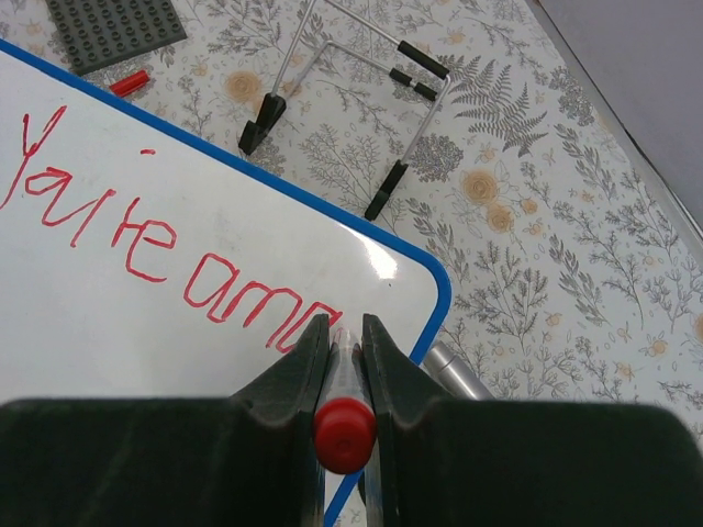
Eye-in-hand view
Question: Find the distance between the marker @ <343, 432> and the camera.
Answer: 66 mm

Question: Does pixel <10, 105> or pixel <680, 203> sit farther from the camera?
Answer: pixel <680, 203>

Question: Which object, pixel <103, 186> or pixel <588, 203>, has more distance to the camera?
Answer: pixel <588, 203>

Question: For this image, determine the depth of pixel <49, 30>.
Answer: 484 mm

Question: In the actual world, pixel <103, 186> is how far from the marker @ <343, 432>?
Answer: 203 mm

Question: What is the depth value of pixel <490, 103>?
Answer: 501 mm

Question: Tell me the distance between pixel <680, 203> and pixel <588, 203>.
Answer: 117 mm

